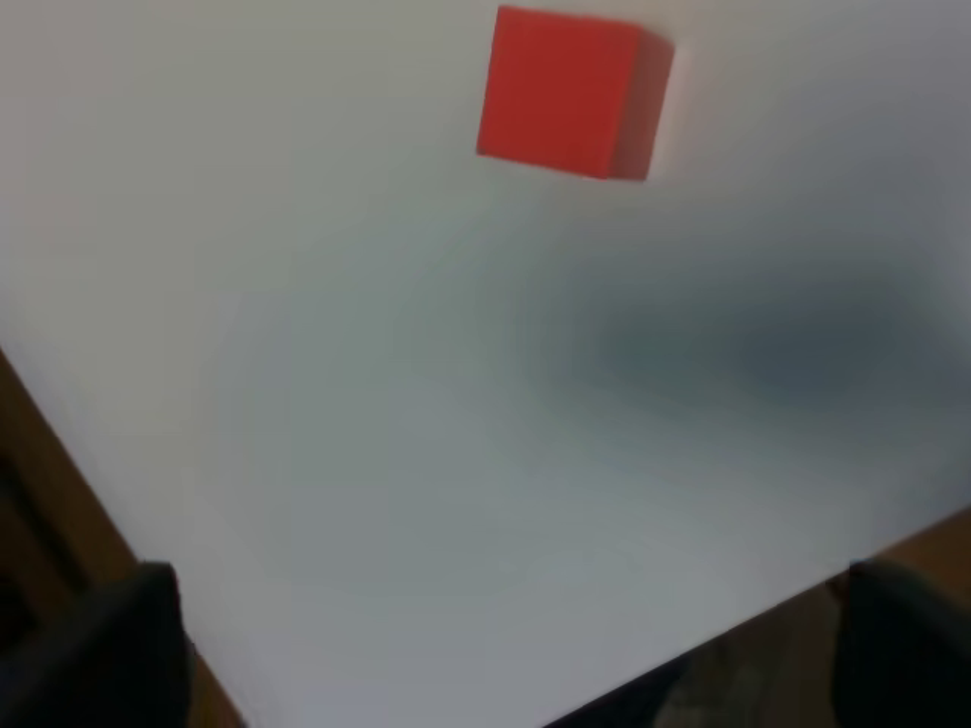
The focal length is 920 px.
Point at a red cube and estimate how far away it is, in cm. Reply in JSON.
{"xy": [569, 91], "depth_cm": 23.1}
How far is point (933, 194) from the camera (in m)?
0.231
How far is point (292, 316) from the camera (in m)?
0.323
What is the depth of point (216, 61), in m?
0.321
